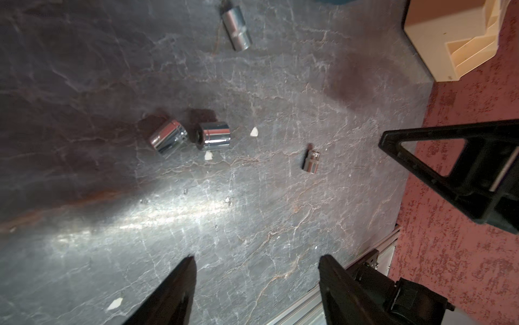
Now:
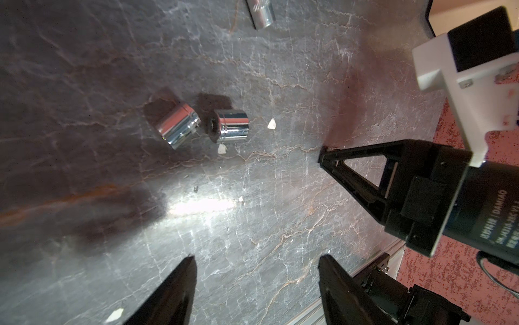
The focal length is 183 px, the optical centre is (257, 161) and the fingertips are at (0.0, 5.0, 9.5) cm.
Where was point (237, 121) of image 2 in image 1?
[219, 132]
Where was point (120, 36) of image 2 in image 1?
[117, 65]
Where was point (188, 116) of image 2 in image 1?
[176, 129]
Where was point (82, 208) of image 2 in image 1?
[86, 210]
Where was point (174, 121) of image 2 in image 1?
[164, 134]
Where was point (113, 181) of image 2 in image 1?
[112, 186]
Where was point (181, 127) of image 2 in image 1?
[170, 139]
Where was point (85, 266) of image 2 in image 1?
[89, 259]
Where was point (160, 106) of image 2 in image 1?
[152, 121]
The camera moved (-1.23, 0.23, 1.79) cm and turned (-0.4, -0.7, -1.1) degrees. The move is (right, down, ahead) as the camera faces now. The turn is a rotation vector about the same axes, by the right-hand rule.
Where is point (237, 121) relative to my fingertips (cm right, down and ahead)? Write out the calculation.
Match in image 1: (219, 132)
Lens distortion: small
With the camera's turn undone = (219, 132) rotated by (0.4, 0.7, 1.1) degrees = (222, 130)
Shift in x = 222 - 237 = -15 px
Pixels from centre = 222 - 257 = -35 px
Depth = (focal length · move right - pixels from centre · move ahead) / shift = (183 · (-1.23) - (-35) · 1.79) / (-15) = (-225.09 - (-62.65)) / (-15) = -162.44 / (-15) = 10.8 cm
Right of the camera ≈ -1.2 cm
Down from the camera ≈ -2.2 cm
From the fingertips = (right, down, depth) - fingertips = (-1.2, -2.2, 10.8) - (0.0, 5.0, 9.5) = (-1.2, -7.2, 1.3) cm
Would the fingertips close on that exact spot? no
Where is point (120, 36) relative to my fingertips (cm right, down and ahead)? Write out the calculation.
Match in image 1: (117, 65)
Lens distortion: small
With the camera's turn undone = (117, 65) rotated by (0.4, 0.7, 1.1) degrees = (122, 62)
Shift in y = 62 - 36 = 26 px
Pixels from centre = 62 - 161 = -99 px
Depth = (focal length · move down - pixels from centre · move ahead) / shift = (183 · 0.23 - (-99) · 1.79) / 26 = (42.09 - (-177.21)) / 26 = 219.3 / 26 = 8.4 cm
Right of the camera ≈ -6.3 cm
Down from the camera ≈ -5.4 cm
From the fingertips = (right, down, depth) - fingertips = (-6.3, -5.4, 8.4) - (0.0, 5.0, 9.5) = (-6.3, -10.4, -1.1) cm
Would the fingertips close on that exact spot? no
